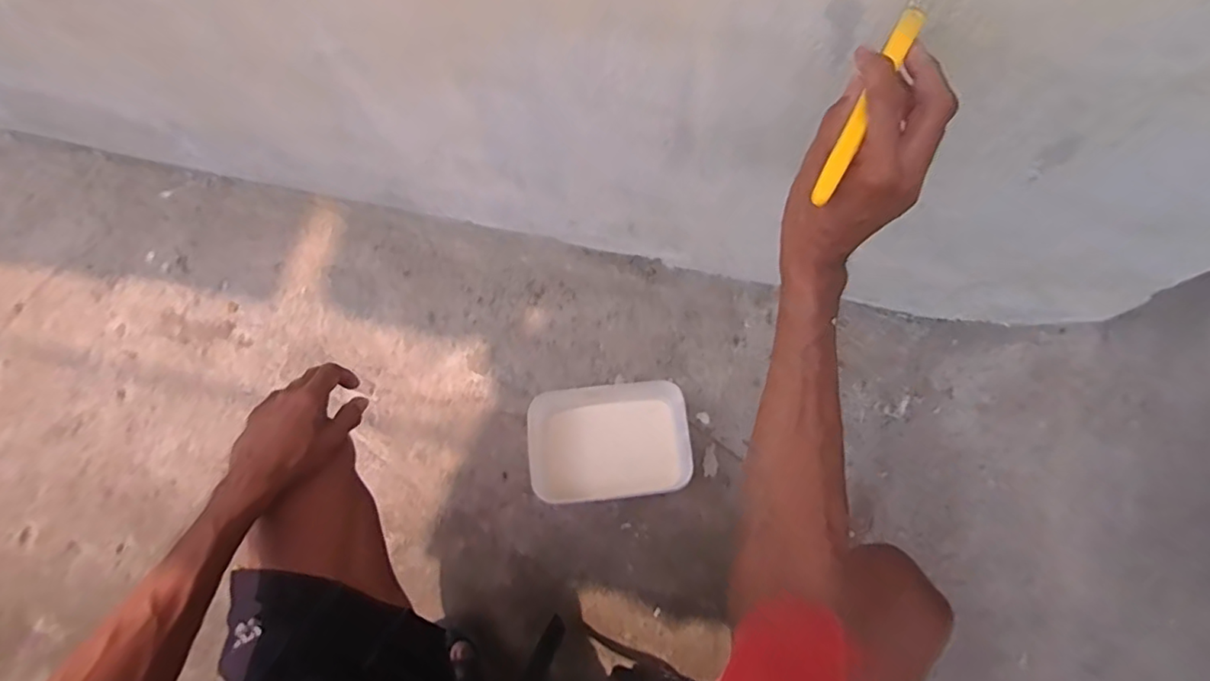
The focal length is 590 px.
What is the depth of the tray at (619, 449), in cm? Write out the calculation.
Opposite edges: (527, 441), (691, 441)
True size ≈ 21.5 cm
Apparent size = 691 - 527 = 164 px
Depth = focal length * true size / apparent size = 590 * 21.5 / 164 = 77.3 cm
